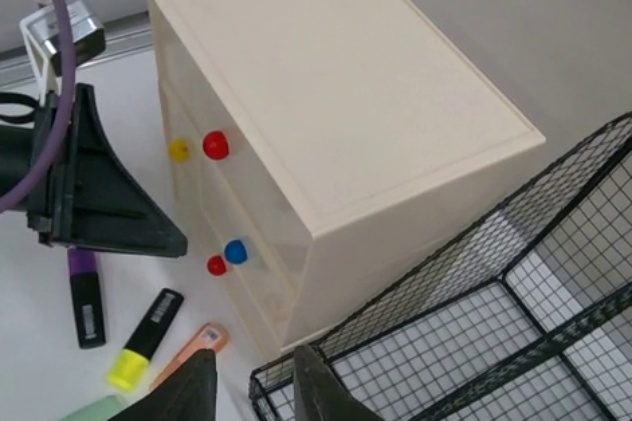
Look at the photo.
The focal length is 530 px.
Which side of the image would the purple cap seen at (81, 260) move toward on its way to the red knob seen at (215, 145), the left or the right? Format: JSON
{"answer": "right"}
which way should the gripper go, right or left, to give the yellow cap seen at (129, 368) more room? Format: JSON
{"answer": "right"}
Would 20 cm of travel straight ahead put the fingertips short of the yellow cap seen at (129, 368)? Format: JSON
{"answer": false}
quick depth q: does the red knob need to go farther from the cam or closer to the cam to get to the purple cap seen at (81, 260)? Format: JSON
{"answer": "farther"}
